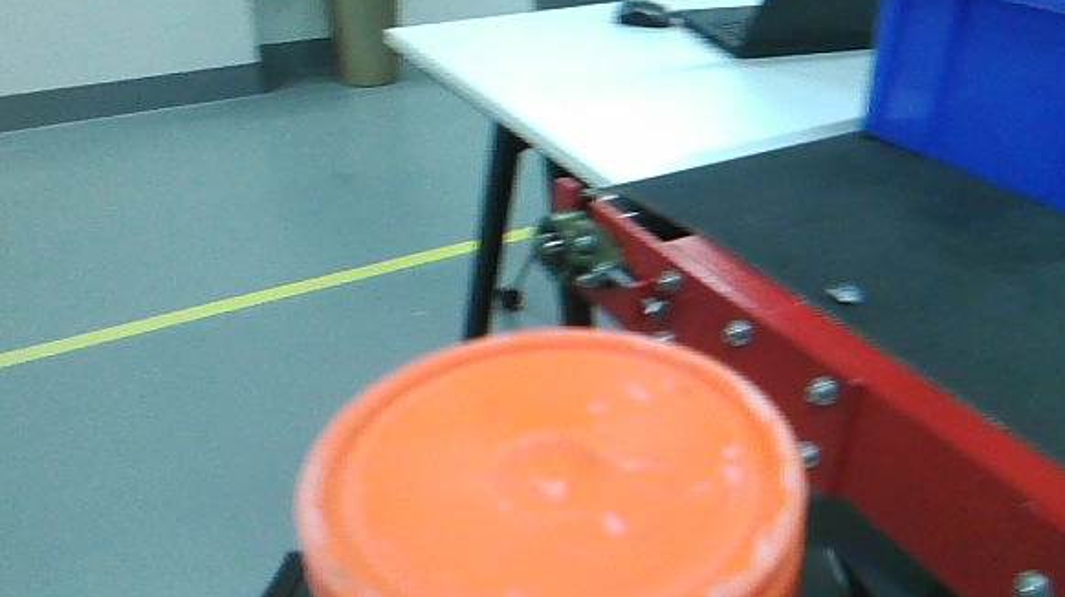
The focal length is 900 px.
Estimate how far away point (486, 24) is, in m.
1.380
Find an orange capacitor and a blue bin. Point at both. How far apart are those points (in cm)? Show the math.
Orange capacitor: at (548, 541), depth ≈ 7.9 cm
Blue bin: at (1016, 83), depth ≈ 79.8 cm
Gap in the image plane ≈ 48.2 cm
Depth gap = 79.8 − 7.9 = 71.9 cm
Distance = √(gap in the image plane² + depth gap²) = √(48.2² + 71.9²) = 86.6 cm
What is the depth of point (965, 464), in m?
0.534
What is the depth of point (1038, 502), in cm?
49.2
